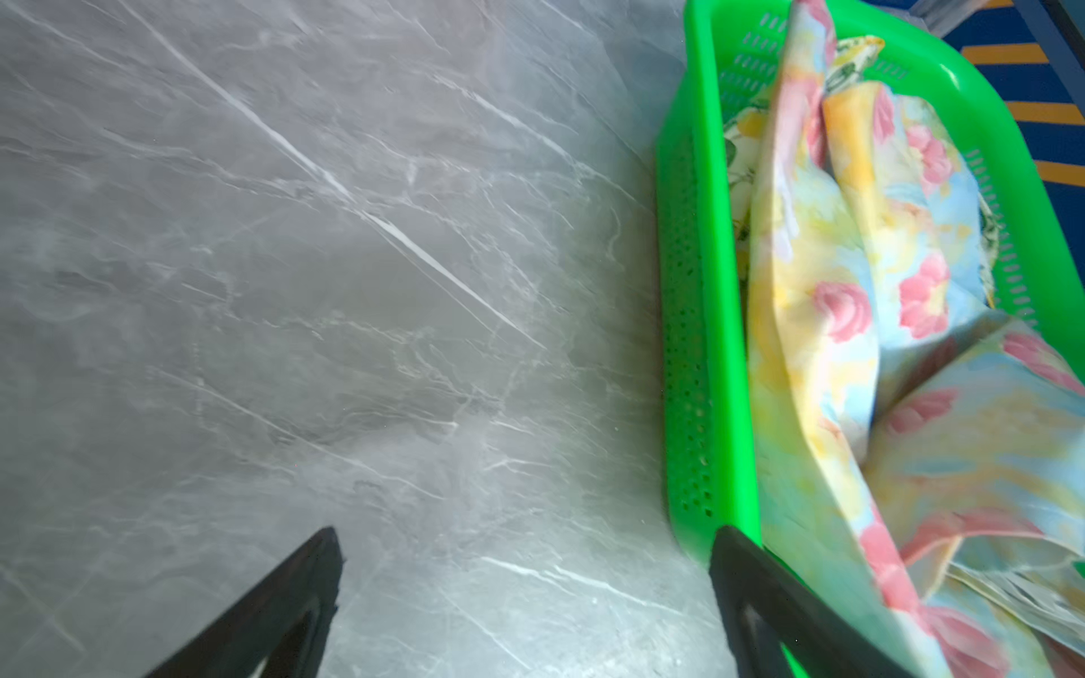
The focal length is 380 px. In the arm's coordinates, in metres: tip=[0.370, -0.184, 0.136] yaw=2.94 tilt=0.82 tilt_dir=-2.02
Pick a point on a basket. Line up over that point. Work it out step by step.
Basket: at (736, 31)
Going straight down, the gripper lands at: (468, 508)
Gap right in the picture ≈ 0.157 m
Gap up in the picture ≈ 0.276 m
Picture right, in the arm's axes = (cos(yaw), sin(yaw)) = (cos(2.94), sin(2.94)) = (-0.980, 0.200)
Picture up, in the arm's axes = (-sin(yaw), cos(yaw)) = (-0.200, -0.980)
Move = gap right × picture right + gap up × picture up = 0.157 × (-0.980, 0.200) + 0.276 × (-0.200, -0.980) = (-0.209, -0.239) m
Goal = tip + move = (0.370, -0.184) + (-0.209, -0.239) = (0.161, -0.423) m
Distance to move = √((-0.209)² + (-0.239)²) = 0.317 m
Lined up before moving (within 0.02 m)? 0.317 ≥ 0.02, so no
